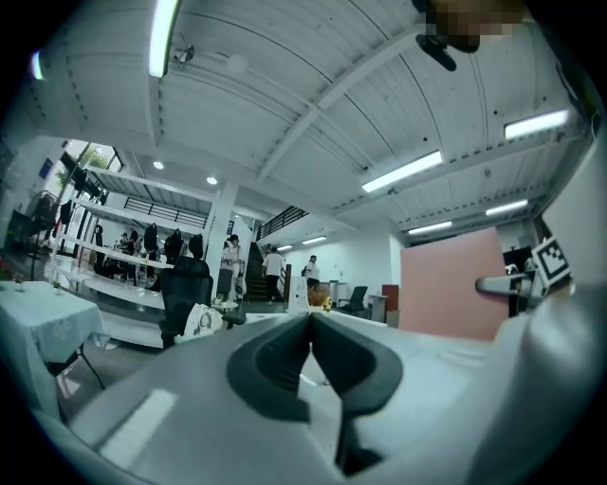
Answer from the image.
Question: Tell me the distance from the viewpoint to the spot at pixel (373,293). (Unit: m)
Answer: Roughly 3.49 m.

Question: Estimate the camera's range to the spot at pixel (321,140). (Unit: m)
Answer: Roughly 1.77 m.

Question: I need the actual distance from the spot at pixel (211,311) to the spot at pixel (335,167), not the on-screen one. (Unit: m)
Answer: Roughly 2.62 m.

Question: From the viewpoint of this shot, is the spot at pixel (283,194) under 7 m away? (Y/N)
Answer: Y.

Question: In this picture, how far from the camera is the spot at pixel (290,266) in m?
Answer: Roughly 4.72 m.

